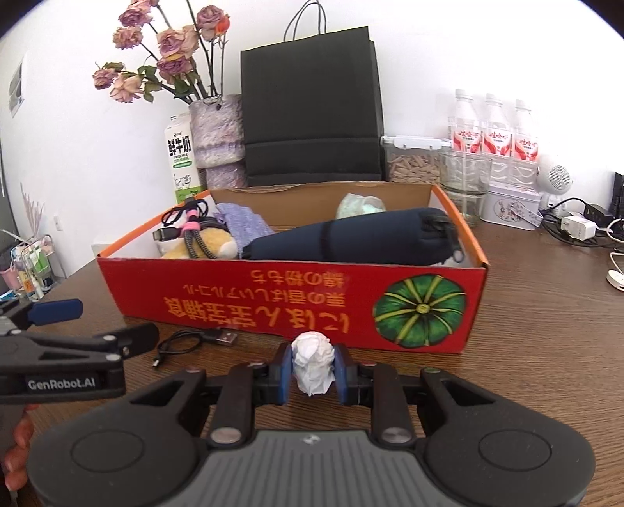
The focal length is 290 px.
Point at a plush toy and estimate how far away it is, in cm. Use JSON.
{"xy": [219, 241], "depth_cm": 26.5}
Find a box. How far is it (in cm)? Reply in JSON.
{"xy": [495, 211], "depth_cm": 39.9}
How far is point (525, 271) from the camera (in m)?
0.275
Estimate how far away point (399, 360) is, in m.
0.190
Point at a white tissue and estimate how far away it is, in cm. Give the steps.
Pixel: (312, 351)
Opposite edges: (312, 331), (315, 394)
Size in the image = sqrt((315 - 312)^2 + (394 - 331)^2) = 63 px
Actual size ≈ 3.1 cm
Distance = focal length * actual size / size in the image = 290 * 3.1 / 63 = 14.3 cm
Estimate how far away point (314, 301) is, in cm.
18.7
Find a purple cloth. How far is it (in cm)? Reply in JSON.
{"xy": [245, 226], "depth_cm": 32.3}
